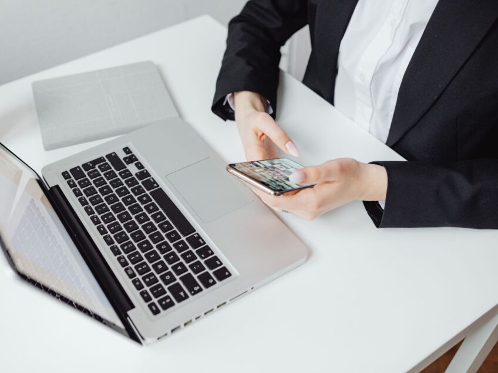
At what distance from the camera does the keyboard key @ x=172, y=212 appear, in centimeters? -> 93.6 centimeters.
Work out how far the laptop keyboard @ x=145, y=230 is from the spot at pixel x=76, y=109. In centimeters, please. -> 28.2 centimeters.
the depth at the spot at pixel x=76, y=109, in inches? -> 43.7 inches.
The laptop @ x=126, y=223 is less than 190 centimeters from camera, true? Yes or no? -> Yes.
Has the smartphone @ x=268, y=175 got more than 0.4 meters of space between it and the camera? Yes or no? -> Yes.
